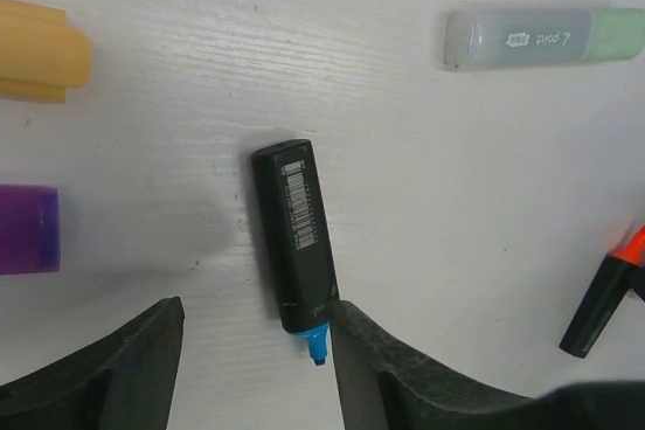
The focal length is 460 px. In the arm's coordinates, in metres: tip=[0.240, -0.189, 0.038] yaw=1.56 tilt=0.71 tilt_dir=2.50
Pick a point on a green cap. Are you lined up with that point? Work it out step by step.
Green cap: at (617, 40)
Spot straight below the gripper: (222, 276)
Error right in the picture ≈ 0.192 m
Error up in the picture ≈ 0.089 m
Picture right, in the arm's axes = (cos(yaw), sin(yaw)) = (cos(1.56), sin(1.56)) = (0.011, 1.000)
Picture up, in the arm's axes = (-sin(yaw), cos(yaw)) = (-1.000, 0.011)
Move = error right × picture right + error up × picture up = 0.192 × (0.011, 1.000) + 0.089 × (-1.000, 0.011) = (-0.087, 0.193) m
Goal = tip + move = (0.240, -0.189) + (-0.087, 0.193) = (0.153, 0.004) m
Distance to move = √((-0.087)² + 0.193²) = 0.212 m
Lined up (within 0.02 m)? 0.212 ≥ 0.02, so no
